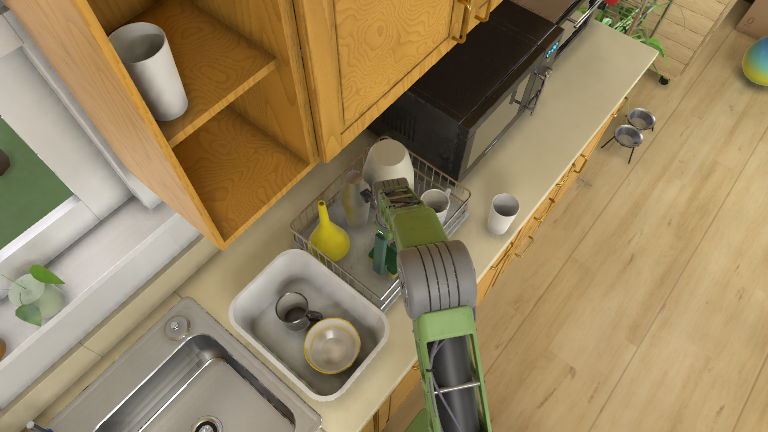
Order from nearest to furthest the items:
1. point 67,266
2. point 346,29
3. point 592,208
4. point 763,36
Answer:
1. point 346,29
2. point 67,266
3. point 592,208
4. point 763,36

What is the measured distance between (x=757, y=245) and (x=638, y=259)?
60.3 cm

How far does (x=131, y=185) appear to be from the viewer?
107.9 centimetres

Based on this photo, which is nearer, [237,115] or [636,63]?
[237,115]

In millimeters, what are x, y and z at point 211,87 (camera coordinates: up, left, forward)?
(194, 260, 790)

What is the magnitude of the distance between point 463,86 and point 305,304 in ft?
2.334

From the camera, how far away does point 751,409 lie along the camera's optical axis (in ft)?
7.105

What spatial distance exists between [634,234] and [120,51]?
97.07 inches

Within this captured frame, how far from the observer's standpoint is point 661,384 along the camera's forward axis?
2.212 m

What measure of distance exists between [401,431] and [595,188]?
1.548m

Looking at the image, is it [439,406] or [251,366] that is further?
[251,366]

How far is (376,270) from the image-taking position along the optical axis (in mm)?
1398

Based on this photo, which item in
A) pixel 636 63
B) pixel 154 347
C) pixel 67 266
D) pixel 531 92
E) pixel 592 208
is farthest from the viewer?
pixel 592 208

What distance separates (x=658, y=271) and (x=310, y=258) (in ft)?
6.132

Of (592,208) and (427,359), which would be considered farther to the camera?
(592,208)

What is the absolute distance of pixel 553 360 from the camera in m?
2.258

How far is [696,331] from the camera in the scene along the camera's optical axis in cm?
232.7

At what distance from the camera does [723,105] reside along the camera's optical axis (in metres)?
2.981

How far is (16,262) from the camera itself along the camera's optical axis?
1.039 m

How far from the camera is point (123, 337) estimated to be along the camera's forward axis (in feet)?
4.449

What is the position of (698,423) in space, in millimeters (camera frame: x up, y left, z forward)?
(-846, -1282, 2137)

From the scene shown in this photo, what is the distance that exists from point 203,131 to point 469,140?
2.213ft

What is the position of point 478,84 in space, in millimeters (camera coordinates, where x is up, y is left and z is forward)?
(354, -255, 1411)
